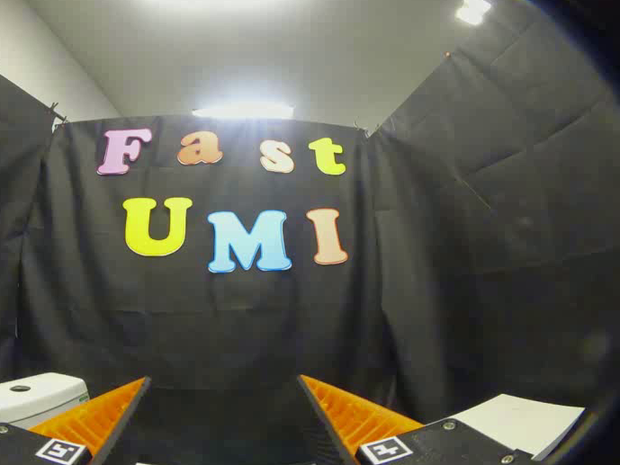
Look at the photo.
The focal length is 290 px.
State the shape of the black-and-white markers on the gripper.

Square

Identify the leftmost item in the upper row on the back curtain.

A pinkish-purple letter F

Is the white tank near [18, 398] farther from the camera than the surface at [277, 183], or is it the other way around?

the surface at [277, 183]

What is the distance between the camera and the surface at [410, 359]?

about 0.951 metres

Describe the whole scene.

Black fabric covers the walls of a small area, with colorful letters spelling "Fast UMI" on the back. Two orange gripper fingers reach in from the bottom, with a white tank at the lower left and a flat white object at the lower right. Bright lights shine from the ceiling above.

